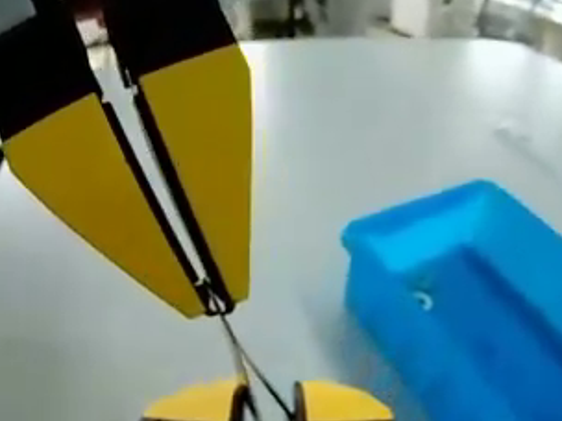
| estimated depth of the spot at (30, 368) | 0.188m |
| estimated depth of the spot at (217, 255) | 0.082m |
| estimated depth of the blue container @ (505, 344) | 0.203m |
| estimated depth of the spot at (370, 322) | 0.214m |
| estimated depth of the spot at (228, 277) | 0.084m |
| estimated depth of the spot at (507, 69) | 0.662m |
